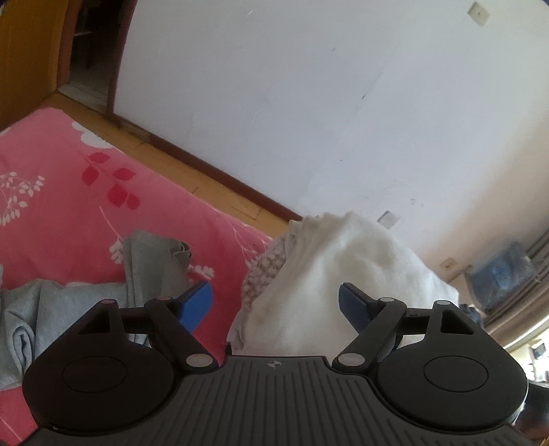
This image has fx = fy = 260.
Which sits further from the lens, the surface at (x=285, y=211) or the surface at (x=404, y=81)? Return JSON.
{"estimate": "surface at (x=285, y=211)"}
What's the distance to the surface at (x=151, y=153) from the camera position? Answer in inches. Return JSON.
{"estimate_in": 49.0}
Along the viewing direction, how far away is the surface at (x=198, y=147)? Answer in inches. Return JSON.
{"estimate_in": 49.4}
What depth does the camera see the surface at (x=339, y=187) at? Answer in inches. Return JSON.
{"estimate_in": 46.5}
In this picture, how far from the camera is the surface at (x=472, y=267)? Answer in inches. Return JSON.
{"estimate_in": 46.0}
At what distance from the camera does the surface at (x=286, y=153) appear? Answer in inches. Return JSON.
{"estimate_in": 45.3}
